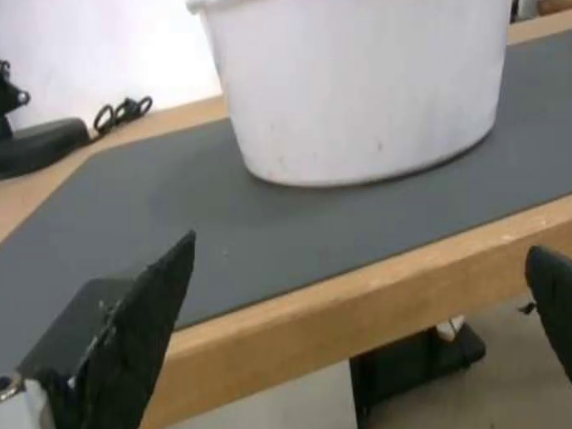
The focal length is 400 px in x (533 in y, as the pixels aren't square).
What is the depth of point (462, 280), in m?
0.195
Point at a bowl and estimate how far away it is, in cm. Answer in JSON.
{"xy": [360, 69], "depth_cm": 22.1}
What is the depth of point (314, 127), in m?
0.234
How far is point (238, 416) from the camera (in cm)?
101.2
